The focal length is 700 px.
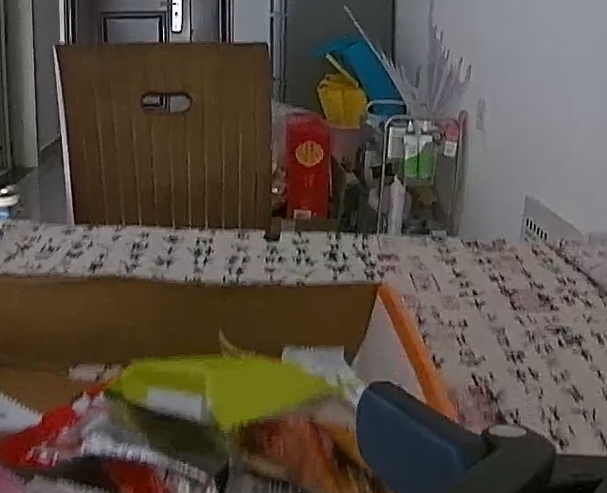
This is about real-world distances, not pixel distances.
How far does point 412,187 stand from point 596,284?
152.8 cm

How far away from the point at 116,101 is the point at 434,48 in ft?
4.99

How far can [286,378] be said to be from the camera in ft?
0.80

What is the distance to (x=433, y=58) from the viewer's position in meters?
2.41

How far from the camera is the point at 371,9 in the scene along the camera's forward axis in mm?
2972

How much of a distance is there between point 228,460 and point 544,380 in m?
0.27

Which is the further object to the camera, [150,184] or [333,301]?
[150,184]

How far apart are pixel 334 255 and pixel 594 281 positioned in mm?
256

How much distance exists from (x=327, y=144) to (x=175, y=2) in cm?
297.5

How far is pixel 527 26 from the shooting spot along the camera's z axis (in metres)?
1.58

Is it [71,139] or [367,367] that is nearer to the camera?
[367,367]

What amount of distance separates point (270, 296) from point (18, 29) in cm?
382.3

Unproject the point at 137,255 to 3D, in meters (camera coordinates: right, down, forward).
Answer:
(-0.154, 0.009, 0.636)

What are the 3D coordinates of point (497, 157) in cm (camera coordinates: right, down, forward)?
(52.9, -22.8, 181.8)

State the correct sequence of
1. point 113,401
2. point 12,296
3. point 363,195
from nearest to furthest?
point 113,401, point 12,296, point 363,195

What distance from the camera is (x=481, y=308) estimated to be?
0.57 metres

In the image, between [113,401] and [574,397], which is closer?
[113,401]

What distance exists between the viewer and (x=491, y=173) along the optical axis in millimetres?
1863

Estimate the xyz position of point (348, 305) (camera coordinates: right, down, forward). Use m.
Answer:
(0.028, 0.035, 0.416)

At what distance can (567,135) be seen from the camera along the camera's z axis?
4.629 ft

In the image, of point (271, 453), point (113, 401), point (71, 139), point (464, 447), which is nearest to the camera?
point (464, 447)

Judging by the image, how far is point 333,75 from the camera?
285.0 centimetres

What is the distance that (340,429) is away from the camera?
27.5cm
